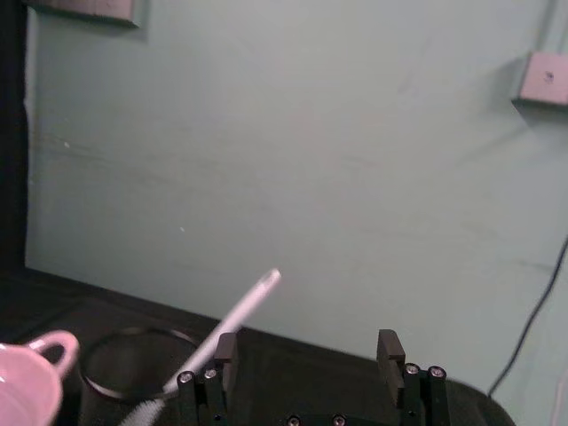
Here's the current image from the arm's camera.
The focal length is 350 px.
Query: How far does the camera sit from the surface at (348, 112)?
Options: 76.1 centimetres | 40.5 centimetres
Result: 76.1 centimetres
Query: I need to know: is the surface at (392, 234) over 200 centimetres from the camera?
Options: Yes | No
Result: No
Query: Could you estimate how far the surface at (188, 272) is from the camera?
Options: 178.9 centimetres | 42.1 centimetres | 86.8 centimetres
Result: 86.8 centimetres
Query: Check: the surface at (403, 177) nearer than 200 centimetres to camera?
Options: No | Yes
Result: Yes
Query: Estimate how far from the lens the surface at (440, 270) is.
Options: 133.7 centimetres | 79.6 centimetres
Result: 79.6 centimetres
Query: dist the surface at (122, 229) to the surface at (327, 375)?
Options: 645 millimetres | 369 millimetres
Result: 645 millimetres
